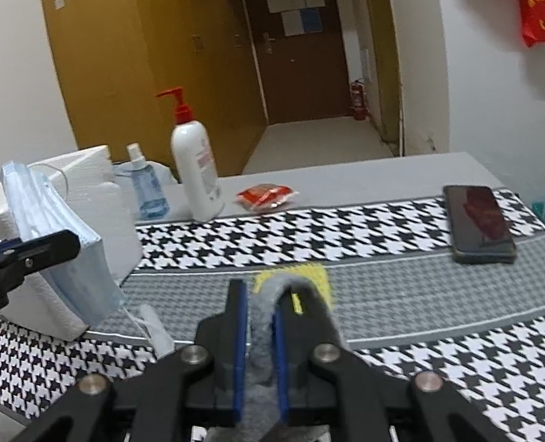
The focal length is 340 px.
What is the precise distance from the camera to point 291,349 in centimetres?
8.4

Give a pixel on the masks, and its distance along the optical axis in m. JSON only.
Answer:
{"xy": [56, 225], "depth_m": 0.183}

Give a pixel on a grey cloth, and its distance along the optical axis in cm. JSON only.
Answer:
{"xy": [260, 355], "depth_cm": 10.0}

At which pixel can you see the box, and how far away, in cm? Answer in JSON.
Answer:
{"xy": [89, 171], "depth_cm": 33.2}

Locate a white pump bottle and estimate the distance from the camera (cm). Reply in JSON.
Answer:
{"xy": [195, 171], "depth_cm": 45.1}

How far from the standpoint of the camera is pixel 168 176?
60.27 inches

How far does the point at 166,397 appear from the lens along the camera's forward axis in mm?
64

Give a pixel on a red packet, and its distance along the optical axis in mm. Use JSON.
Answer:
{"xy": [266, 195], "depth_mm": 476}

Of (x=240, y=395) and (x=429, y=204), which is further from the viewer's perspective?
(x=429, y=204)

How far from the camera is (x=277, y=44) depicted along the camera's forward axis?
344.1 centimetres

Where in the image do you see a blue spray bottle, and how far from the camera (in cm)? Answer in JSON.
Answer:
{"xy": [146, 187], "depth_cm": 51.4}

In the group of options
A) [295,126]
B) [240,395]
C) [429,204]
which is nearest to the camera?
[240,395]

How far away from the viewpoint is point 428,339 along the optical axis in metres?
0.244

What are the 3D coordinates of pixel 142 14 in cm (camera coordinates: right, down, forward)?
(-59.1, -94.5, 123.3)

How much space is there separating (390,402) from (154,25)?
1.726m

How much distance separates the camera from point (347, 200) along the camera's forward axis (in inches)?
18.66

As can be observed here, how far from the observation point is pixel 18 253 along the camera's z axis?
0.145 metres

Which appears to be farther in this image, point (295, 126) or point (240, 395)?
point (295, 126)

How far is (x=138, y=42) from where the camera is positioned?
1277 millimetres

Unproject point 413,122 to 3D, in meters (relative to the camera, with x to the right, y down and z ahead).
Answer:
(0.838, -0.569, 1.789)

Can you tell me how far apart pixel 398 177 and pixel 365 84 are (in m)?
3.256

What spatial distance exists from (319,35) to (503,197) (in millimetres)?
3597

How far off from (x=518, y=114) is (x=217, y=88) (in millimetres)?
1937
